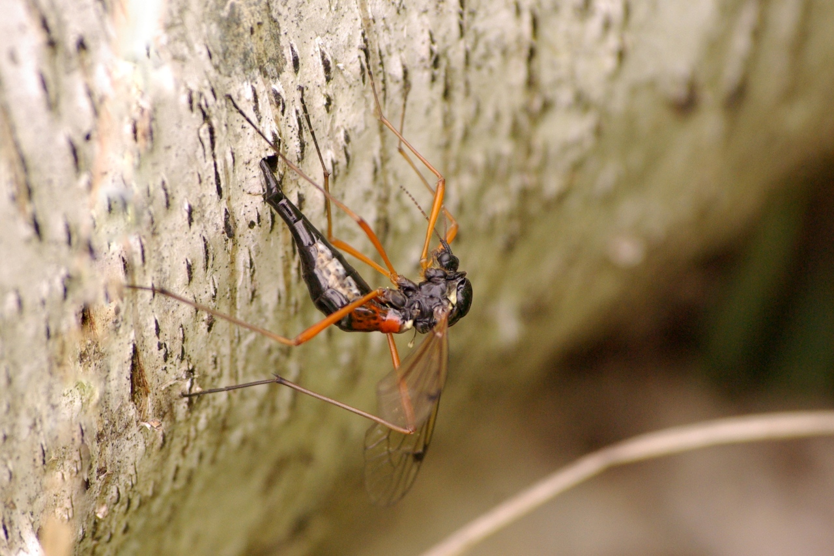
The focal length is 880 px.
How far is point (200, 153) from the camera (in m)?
0.05
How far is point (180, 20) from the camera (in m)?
0.05
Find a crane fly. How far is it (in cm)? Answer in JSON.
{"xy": [374, 314], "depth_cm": 6.9}
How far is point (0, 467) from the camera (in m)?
0.05
